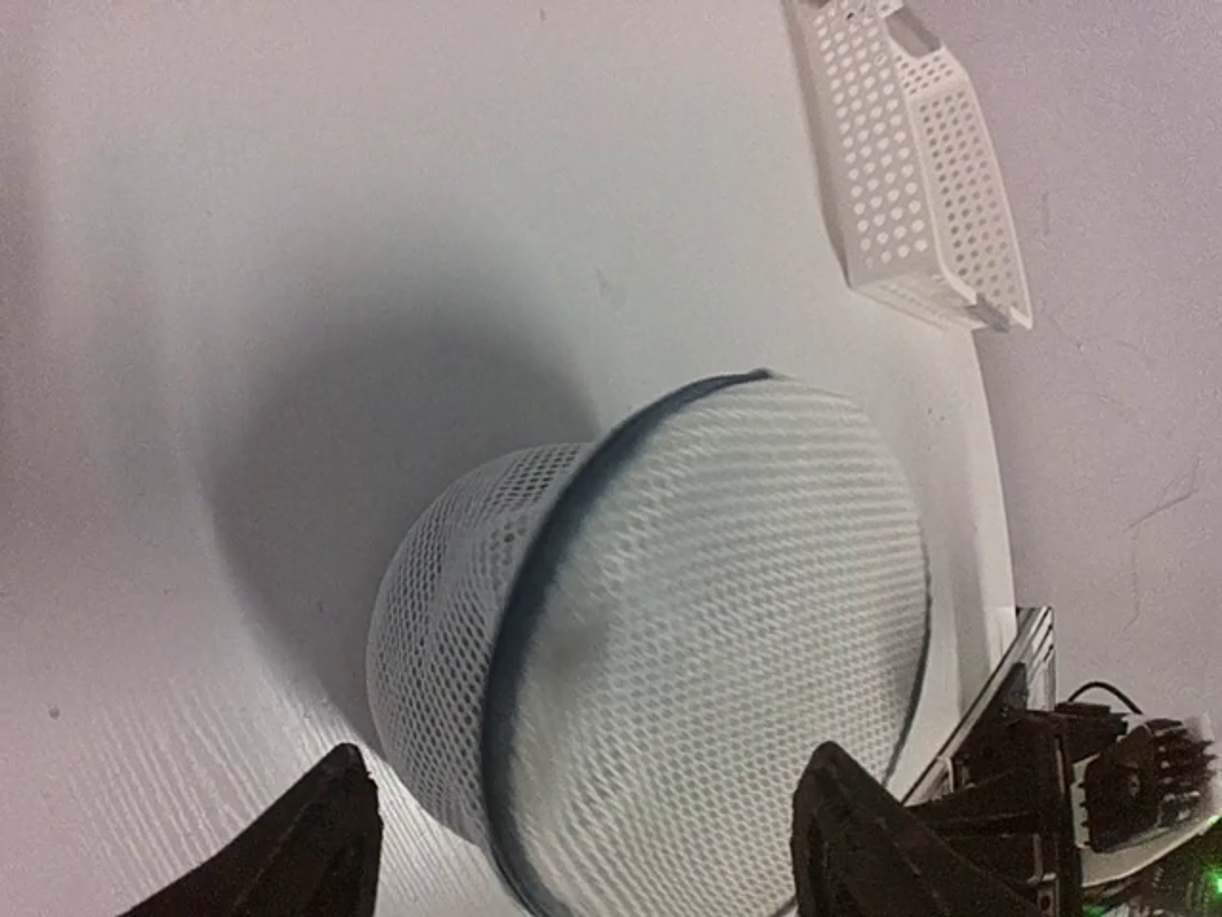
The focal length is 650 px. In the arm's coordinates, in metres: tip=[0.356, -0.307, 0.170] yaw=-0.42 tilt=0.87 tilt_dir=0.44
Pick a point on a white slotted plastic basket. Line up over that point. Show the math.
White slotted plastic basket: pixel (927, 243)
Going straight down, the gripper lands at: (524, 756)
Offset right in the image ≈ 0.340 m
Offset up in the image ≈ 0.240 m
Image right, in the arm's axes = (cos(yaw), sin(yaw)) = (cos(-0.42), sin(-0.42)) = (0.913, -0.408)
Image up, in the arm's axes = (-sin(yaw), cos(yaw)) = (0.408, 0.913)
Move = offset right × image right + offset up × image up = 0.340 × (0.913, -0.408) + 0.240 × (0.408, 0.913) = (0.408, 0.080) m
Target = tip + move = (0.356, -0.307) + (0.408, 0.080) = (0.764, -0.227) m
Length of the move = √(0.408² + 0.080²) = 0.416 m
Lined up already (within 0.02 m)? 0.416 ≥ 0.02, so no
